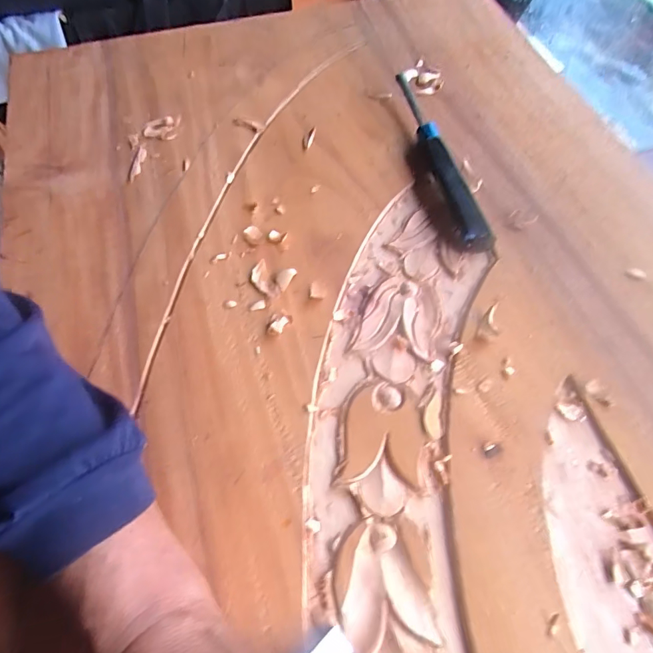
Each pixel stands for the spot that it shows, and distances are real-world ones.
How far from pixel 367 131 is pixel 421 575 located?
1.282 ft

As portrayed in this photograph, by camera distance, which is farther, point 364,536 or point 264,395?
point 264,395

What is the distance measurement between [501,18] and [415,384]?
49.7 centimetres

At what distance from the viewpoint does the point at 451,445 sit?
0.300 metres

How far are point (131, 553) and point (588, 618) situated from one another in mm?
260

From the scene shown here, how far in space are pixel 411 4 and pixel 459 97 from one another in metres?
0.186

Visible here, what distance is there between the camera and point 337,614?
0.836 feet

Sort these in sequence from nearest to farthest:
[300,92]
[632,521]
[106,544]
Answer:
[106,544], [632,521], [300,92]

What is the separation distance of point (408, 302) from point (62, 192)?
331 mm

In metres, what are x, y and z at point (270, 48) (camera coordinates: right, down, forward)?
(-0.065, -0.326, 0.516)

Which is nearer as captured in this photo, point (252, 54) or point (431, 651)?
point (431, 651)

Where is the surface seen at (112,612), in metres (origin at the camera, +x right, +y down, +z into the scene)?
(-0.100, 0.134, 0.206)

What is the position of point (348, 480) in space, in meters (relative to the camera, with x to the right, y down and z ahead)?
(0.014, 0.102, 0.290)

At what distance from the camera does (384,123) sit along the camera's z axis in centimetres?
45.5

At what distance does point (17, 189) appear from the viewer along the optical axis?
401 millimetres

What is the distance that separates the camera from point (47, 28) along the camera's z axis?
57.5 centimetres

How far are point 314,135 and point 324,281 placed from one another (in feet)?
0.562

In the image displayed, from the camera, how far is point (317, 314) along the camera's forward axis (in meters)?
0.348

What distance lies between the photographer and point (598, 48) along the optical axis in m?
2.032

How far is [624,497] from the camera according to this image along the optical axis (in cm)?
28.5

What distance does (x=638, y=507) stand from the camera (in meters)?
0.281

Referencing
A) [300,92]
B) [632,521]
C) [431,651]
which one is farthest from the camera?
[300,92]

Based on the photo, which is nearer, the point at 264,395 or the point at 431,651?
the point at 431,651
